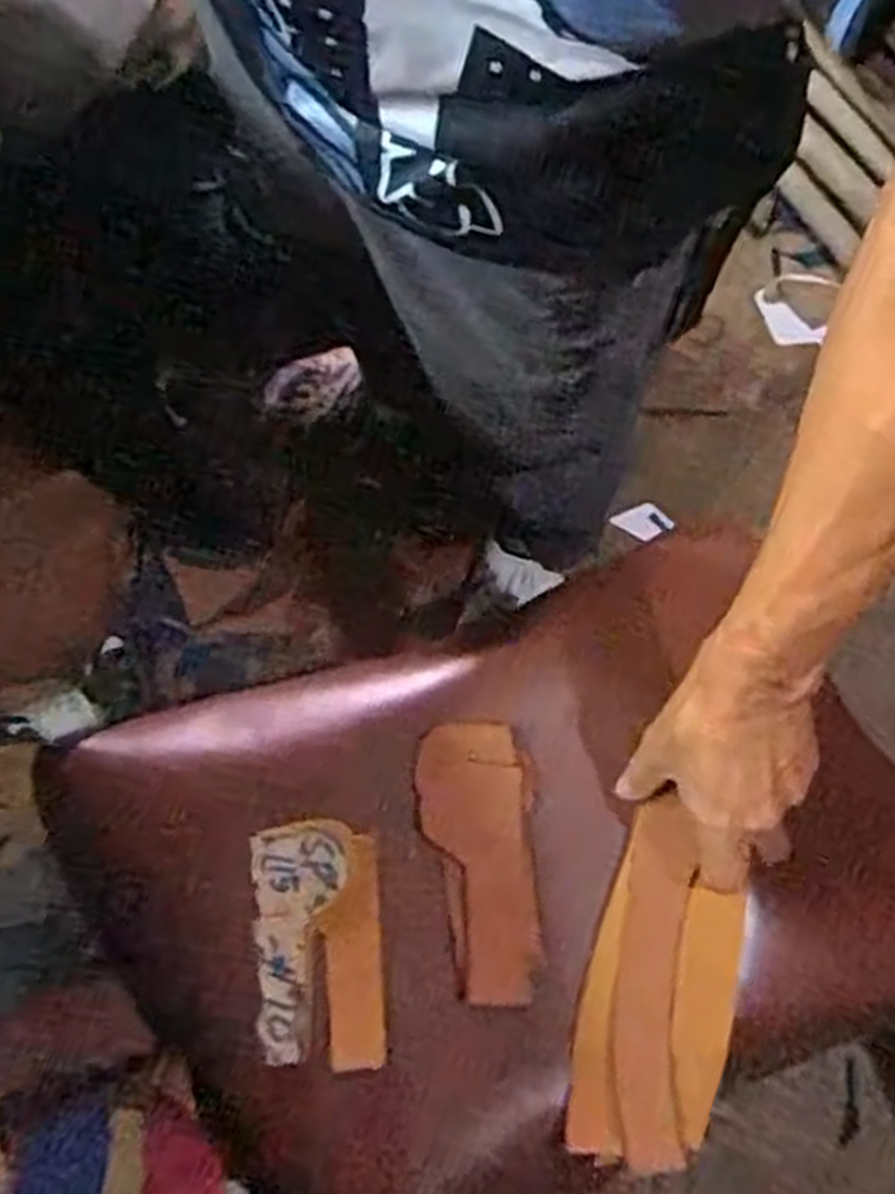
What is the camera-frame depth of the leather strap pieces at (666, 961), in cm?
58.6
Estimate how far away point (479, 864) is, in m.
0.609
